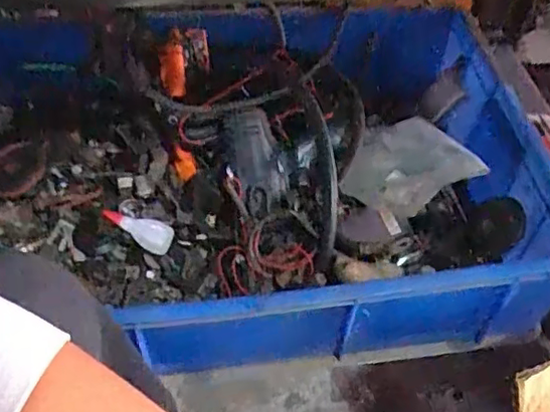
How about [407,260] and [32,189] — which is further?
[32,189]

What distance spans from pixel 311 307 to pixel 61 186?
1.272 feet

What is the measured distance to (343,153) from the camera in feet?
2.58

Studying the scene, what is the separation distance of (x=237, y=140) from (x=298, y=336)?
270 mm

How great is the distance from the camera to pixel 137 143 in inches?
31.50

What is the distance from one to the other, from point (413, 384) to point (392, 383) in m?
0.03

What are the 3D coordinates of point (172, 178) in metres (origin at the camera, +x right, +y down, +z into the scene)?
(-0.134, -0.036, 0.825)

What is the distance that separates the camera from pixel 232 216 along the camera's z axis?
0.70 m

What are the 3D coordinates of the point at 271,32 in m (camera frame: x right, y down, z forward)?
(-0.004, -0.238, 0.862)

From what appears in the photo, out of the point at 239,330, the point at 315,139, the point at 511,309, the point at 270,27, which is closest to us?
the point at 239,330

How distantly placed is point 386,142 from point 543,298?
0.799 ft

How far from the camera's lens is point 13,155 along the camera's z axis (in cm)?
82.5

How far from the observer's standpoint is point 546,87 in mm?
1234

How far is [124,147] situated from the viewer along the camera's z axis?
2.673 ft

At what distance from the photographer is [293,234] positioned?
2.174 ft

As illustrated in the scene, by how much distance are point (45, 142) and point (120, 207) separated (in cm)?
16.4

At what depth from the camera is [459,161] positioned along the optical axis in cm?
68.9

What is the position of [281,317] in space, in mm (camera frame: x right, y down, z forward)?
(6, 104, 591)

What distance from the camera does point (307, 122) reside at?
786mm

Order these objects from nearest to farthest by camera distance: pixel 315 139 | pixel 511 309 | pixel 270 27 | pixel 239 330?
pixel 239 330, pixel 511 309, pixel 315 139, pixel 270 27

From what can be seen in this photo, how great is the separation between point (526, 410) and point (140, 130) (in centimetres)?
53.8

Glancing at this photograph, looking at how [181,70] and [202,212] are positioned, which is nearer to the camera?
[202,212]
